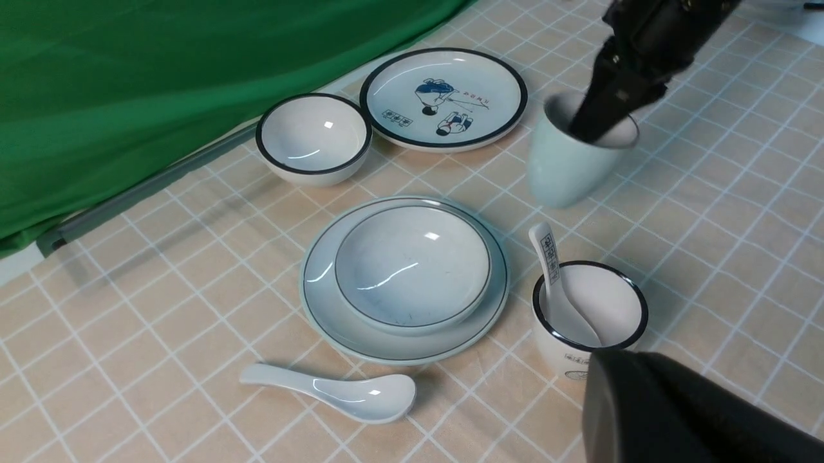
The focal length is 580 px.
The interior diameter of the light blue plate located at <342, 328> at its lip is 16.2 cm.
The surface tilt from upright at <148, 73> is 2 deg.
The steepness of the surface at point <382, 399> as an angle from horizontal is 29 deg.
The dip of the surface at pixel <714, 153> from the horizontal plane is 0 deg.
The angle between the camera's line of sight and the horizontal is 48 deg.
